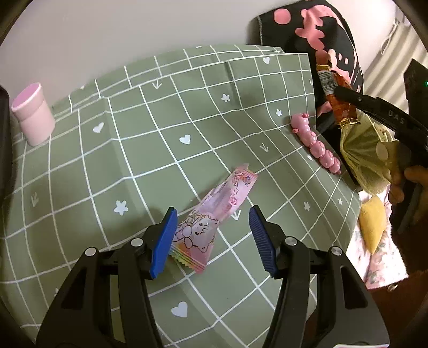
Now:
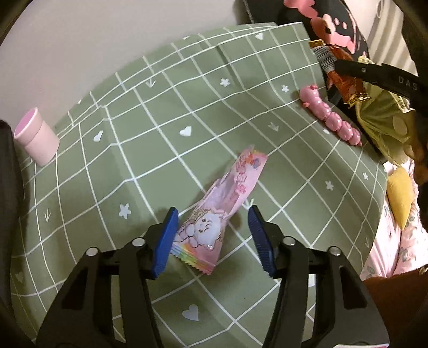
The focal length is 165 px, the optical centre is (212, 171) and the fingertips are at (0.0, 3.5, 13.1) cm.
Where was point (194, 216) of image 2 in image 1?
[191, 219]
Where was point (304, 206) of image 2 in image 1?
[283, 222]
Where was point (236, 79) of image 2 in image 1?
[237, 97]
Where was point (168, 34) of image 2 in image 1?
[182, 40]
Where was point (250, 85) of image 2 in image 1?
[248, 105]
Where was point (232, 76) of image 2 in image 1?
[233, 93]
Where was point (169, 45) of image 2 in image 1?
[180, 50]
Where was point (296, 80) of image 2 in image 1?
[290, 107]
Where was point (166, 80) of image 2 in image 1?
[172, 85]
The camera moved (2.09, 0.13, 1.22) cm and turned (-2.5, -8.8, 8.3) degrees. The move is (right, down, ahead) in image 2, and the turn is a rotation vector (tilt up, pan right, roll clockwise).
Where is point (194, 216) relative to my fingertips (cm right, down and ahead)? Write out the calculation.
Same point in image 1: (191, 219)
Lens distortion: small
With the camera's turn undone = (191, 219) rotated by (2.5, 8.8, -8.3) degrees = (223, 212)
Parallax in x = 223 - 194 = 29 px
Pixels from centre = 223 - 212 = 11 px
Depth = (focal length * move right - pixels from centre * move ahead) / parallax = (165 * 2.09 - 11 * 1.22) / 29 = (344.85 - 13.42) / 29 = 331.43 / 29 = 11.4 cm
Right of the camera = (x - centre x) * depth / focal length = (194 - 212) * 11.4 / 165 = -1.2 cm
Down from the camera = (y - centre y) * depth / focal length = (216 - 171) * 11.4 / 165 = 3.1 cm
Offset = (right, down, depth) - fingertips = (-1.2, 3.1, 11.4) - (0.0, 3.5, 13.1) = (-1.2, -0.4, -1.7) cm
Between the fingers? yes
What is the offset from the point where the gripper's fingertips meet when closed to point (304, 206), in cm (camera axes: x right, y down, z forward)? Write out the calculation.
Same point in image 1: (283, 222)
Lens distortion: too large to triangulate
Depth by eye ≈ 14.2 cm
Right of the camera ≈ 9.2 cm
Down from the camera ≈ 3.5 cm
Offset = (right, down, depth) - fingertips = (9.2, 3.5, 14.2) - (0.0, 3.5, 13.1) = (9.2, 0.0, 1.1) cm
Between the fingers? no
